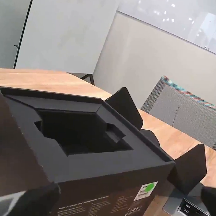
Question: The black insert at pixel column 82, row 135 — depth?
Answer: I'd estimate 1.5 ft.

Question: Pixel column 77, row 42 — depth?
Answer: I'd estimate 8.7 ft.

Question: Pixel column 179, row 2 — depth?
Answer: I'd estimate 8.6 ft.

Question: Pixel column 138, row 215 — depth?
Answer: I'd estimate 1.2 ft.

Question: Pixel column 37, row 35 — depth?
Answer: I'd estimate 7.2 ft.

Question: Pixel column 193, row 8 — depth?
Answer: I'd estimate 8.3 ft.

Question: quick q: pixel column 63, row 36 under 17 ft from the cam?
Answer: yes

Question: Camera distance of pixel column 159, row 17?
Answer: Close to 9.0 ft.

